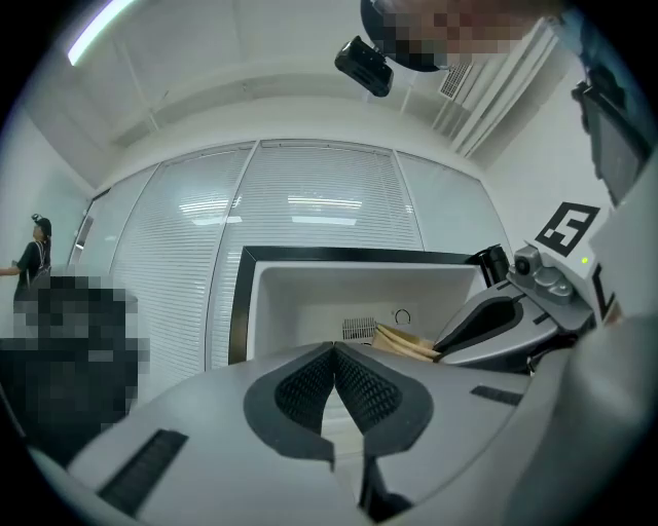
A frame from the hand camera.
Taking 1000 millimeters as the threshold, is the spot at (377, 242) beyond it from the camera? (Y/N)
=> N
Is the spot at (364, 236) more in the foreground than the spot at (352, 140)? (Y/N)
=> Y
Judging by depth only, is the spot at (422, 144) nearer to the viewer than the spot at (295, 261)? (Y/N)
=> N
